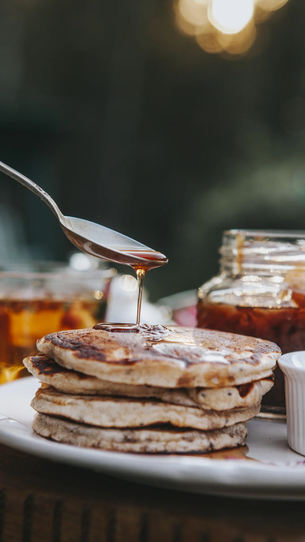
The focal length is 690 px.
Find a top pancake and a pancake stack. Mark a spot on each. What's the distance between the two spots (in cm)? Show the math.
Top pancake: at (164, 355), depth ≈ 31.2 cm
Pancake stack: at (149, 387), depth ≈ 31.7 cm
Difference in the image plane ≈ 1.7 cm
Depth difference = 31.7 − 31.2 = 0.5 cm
Distance = √(difference in the image plane² + depth difference²) = √(1.7² + 0.5²) = 1.8 cm
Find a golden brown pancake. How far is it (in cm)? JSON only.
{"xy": [143, 391], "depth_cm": 31.6}
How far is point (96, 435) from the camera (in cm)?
31.2
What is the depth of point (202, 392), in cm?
31.5
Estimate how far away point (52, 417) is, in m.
0.328
